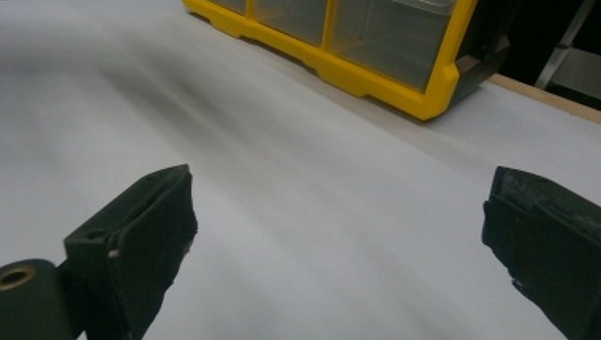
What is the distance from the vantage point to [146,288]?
6.9 cm

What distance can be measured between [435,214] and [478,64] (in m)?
0.163

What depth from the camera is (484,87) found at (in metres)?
0.380

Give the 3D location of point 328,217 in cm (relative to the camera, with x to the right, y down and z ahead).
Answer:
(1.7, 2.9, 20.9)

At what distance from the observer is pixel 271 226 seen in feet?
0.654

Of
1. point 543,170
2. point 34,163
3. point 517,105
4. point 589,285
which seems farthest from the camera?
point 517,105

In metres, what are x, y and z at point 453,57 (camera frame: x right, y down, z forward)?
(0.118, -0.087, 0.263)

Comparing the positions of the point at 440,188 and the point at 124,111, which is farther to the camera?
the point at 124,111

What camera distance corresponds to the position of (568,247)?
65mm

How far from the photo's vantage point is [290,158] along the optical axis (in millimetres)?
249

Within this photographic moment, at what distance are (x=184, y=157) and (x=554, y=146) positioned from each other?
31.1 cm

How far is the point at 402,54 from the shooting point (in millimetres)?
294

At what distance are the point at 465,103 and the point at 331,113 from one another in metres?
0.147

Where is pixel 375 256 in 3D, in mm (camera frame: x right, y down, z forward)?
(41, 48, 189)

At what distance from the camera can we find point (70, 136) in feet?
0.811

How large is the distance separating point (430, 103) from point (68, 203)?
26.6cm

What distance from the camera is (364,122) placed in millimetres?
300

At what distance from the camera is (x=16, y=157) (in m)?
0.226

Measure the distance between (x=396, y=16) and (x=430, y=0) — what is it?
0.118 feet

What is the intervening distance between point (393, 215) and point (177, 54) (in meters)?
0.295

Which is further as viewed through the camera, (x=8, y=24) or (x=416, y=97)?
(x=8, y=24)

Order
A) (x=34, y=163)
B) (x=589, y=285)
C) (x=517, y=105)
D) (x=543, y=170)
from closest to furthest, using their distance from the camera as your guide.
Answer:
(x=589, y=285) → (x=34, y=163) → (x=543, y=170) → (x=517, y=105)

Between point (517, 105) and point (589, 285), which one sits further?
point (517, 105)
